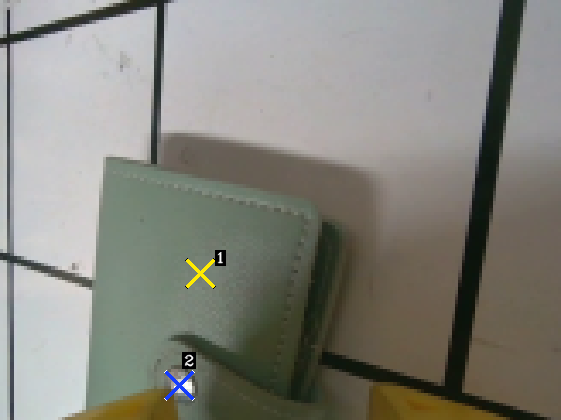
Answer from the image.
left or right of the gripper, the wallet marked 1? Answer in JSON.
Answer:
{"result": "left"}
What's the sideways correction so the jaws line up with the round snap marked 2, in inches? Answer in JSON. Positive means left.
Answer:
{"left_in": 0.9}
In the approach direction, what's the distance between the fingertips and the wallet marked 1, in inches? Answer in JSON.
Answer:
{"result_in": 0.9}
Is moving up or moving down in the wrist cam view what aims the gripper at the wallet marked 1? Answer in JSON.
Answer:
{"result": "up"}
